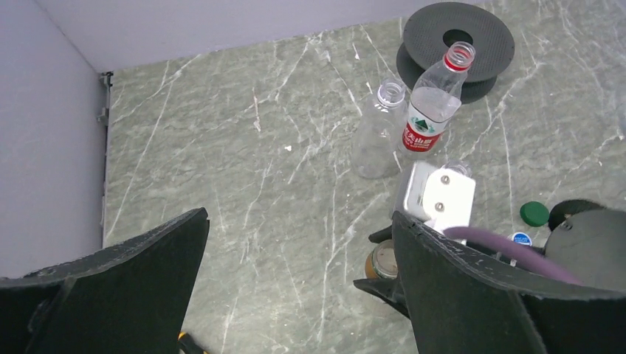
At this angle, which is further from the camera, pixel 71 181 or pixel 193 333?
pixel 71 181

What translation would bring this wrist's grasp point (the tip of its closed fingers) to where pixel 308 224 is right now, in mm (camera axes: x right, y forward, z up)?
(1, 364, -56)

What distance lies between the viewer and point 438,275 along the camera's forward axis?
0.095 metres

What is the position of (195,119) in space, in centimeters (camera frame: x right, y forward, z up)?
(-22.2, 60.3, 11.4)

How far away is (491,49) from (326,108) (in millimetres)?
315

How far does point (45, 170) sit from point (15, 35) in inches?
8.13

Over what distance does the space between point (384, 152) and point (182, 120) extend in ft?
1.264

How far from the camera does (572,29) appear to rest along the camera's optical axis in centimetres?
67.2

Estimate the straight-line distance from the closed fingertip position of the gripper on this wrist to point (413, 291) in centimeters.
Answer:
5.9

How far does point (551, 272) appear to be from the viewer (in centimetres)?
15.6

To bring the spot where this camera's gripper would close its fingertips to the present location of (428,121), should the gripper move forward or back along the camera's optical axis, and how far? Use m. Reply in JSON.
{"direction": "forward", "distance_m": 0.300}

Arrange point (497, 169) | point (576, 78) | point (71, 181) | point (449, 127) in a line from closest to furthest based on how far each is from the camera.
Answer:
point (71, 181) < point (497, 169) < point (449, 127) < point (576, 78)

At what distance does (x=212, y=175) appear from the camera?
21.77 inches

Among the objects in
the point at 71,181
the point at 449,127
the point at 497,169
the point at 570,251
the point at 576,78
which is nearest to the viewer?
the point at 570,251

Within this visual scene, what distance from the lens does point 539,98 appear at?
1.977 feet

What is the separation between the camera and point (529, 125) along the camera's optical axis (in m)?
0.579

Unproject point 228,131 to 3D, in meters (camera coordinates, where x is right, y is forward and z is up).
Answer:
(-0.155, 0.589, 0.088)

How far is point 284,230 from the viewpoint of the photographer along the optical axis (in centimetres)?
51.1

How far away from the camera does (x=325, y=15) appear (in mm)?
662

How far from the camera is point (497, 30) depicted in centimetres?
58.7

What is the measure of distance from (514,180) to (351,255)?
308mm

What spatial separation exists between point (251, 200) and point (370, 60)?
376 mm

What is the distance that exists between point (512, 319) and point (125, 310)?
0.091m

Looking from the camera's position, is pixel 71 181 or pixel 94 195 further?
pixel 94 195

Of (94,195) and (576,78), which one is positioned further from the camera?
(576,78)

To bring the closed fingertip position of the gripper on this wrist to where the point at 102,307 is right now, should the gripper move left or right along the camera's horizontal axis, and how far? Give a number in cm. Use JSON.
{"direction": "left", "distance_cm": 4.3}

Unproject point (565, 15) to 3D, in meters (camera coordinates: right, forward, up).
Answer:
(0.552, 0.688, 0.357)
